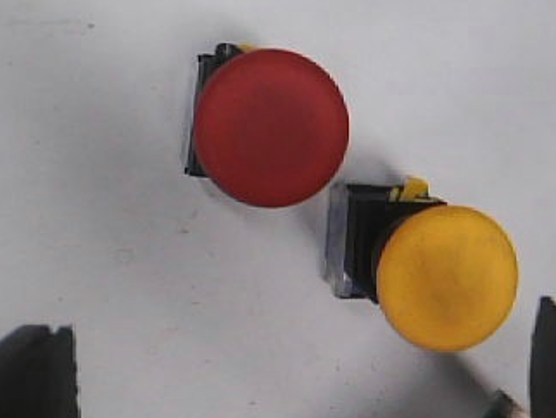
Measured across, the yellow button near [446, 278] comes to 3.8 centimeters.
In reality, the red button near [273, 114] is 3.8 centimeters wide.
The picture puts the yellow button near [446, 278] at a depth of 21.9 centimeters.
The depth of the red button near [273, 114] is 20.3 centimeters.
